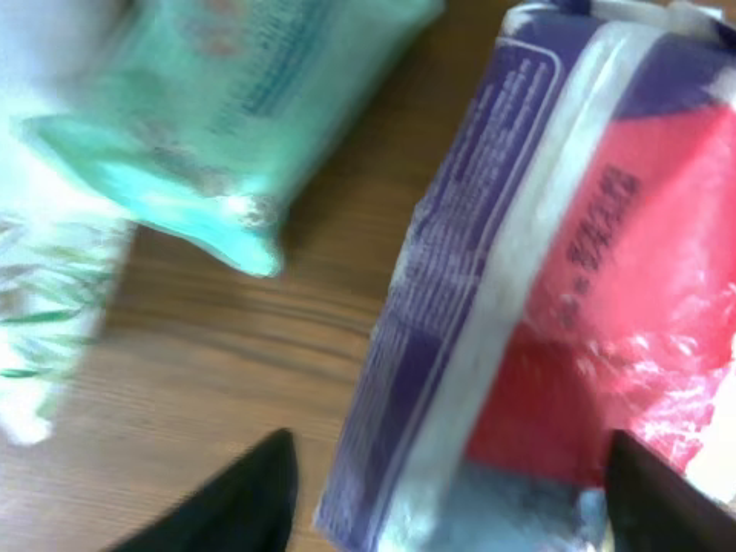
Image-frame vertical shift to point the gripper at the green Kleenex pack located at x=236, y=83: up
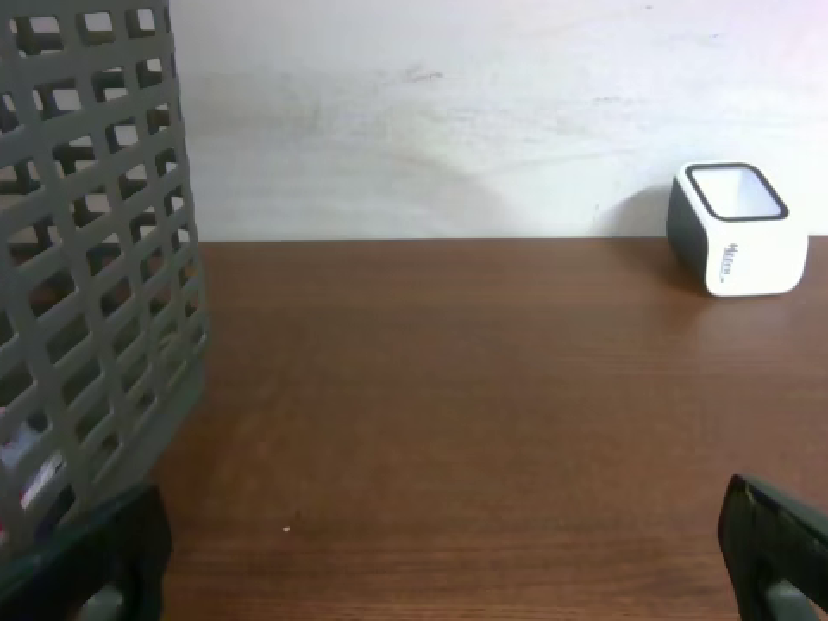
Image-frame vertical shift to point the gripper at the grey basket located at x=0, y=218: up
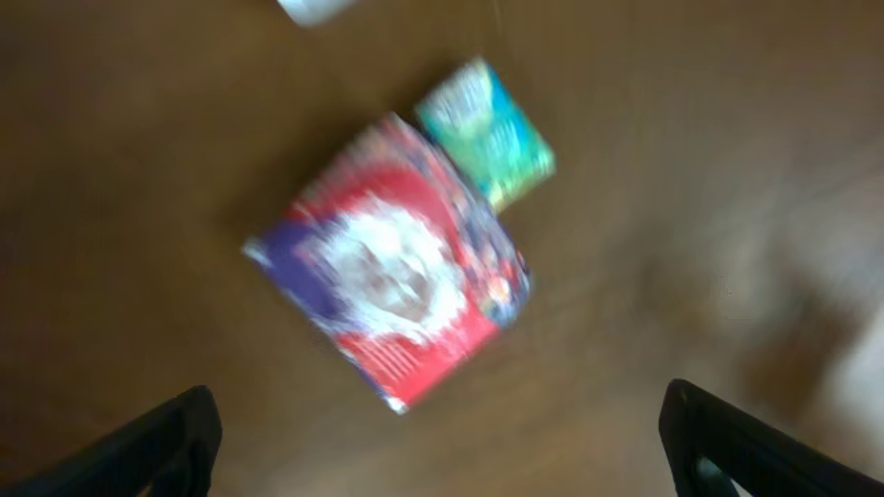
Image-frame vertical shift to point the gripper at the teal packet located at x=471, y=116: up
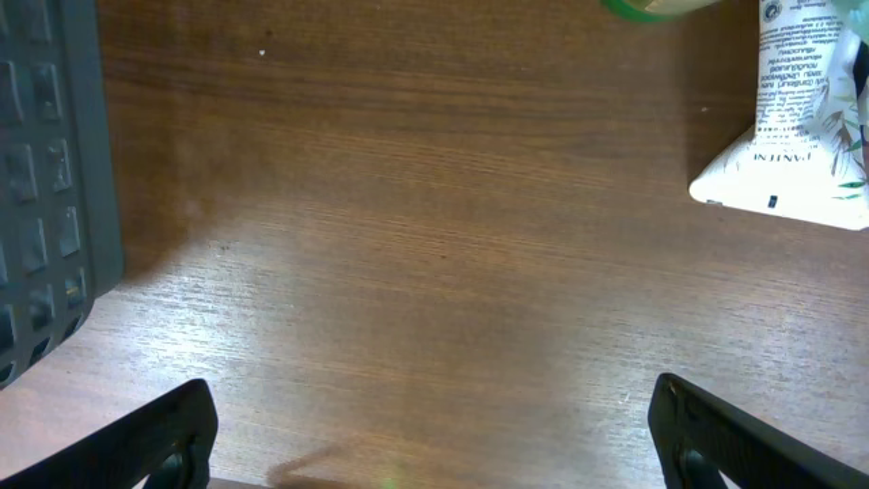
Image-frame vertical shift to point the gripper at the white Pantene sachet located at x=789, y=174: up
